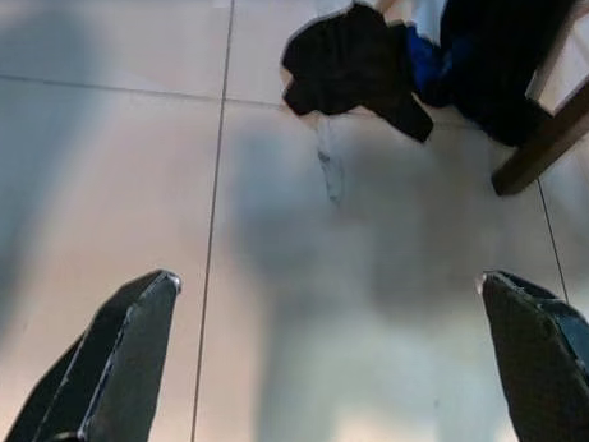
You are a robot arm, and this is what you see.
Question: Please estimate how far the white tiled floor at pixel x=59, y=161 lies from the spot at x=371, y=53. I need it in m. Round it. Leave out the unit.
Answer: 0.59

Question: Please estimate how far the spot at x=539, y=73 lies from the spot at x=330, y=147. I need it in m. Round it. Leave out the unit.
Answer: 0.39

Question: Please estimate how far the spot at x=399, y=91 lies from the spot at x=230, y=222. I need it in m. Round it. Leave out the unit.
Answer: 0.41

